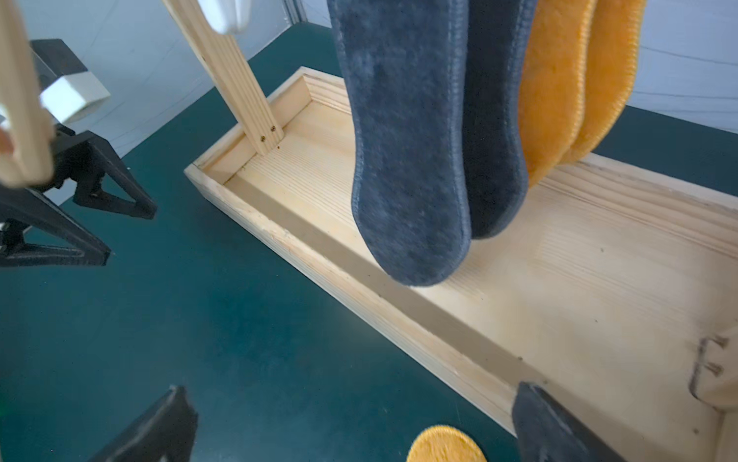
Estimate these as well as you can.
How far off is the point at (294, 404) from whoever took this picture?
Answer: 304 millimeters
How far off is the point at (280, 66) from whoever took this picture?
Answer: 640 millimeters
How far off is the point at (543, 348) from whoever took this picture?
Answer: 295 millimeters
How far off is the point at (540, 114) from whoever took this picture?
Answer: 195 millimeters
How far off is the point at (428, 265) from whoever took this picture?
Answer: 235 millimeters
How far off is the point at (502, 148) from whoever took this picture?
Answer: 186 millimeters
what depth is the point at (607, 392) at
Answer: 272 millimeters
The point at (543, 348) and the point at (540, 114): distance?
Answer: 191 millimeters
